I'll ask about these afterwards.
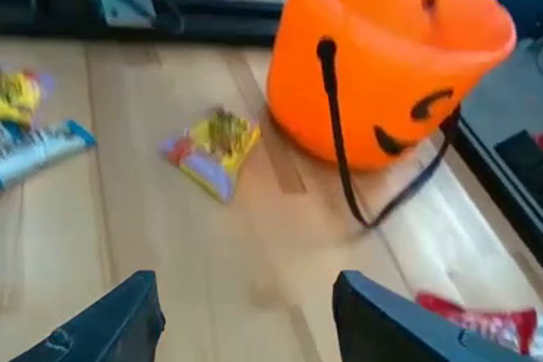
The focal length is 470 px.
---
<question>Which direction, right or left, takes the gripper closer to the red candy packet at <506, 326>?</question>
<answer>right</answer>
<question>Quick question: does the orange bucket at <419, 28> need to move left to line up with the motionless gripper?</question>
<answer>Yes</answer>
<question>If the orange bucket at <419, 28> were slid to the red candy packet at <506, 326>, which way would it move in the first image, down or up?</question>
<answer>down</answer>
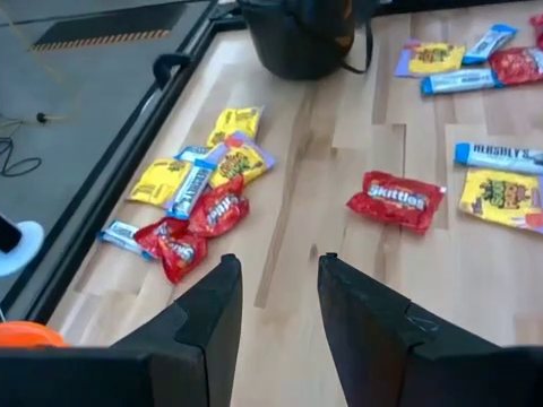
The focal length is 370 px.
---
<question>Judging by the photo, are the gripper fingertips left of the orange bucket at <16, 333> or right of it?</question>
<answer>right</answer>
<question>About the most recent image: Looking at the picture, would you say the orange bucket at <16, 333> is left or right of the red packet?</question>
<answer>left</answer>
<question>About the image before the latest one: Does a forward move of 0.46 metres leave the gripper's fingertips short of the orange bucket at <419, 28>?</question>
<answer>No</answer>
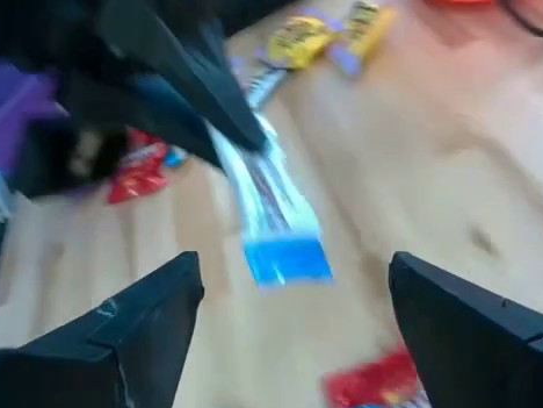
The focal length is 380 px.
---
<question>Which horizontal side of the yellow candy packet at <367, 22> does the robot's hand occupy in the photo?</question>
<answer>left</answer>
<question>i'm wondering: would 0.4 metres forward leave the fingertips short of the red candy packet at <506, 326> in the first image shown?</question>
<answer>No</answer>
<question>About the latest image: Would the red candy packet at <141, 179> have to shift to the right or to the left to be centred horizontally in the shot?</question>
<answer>right</answer>
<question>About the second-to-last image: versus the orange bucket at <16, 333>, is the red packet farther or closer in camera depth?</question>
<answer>farther</answer>
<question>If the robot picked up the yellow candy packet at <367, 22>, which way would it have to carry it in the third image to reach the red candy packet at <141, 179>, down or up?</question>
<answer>down</answer>
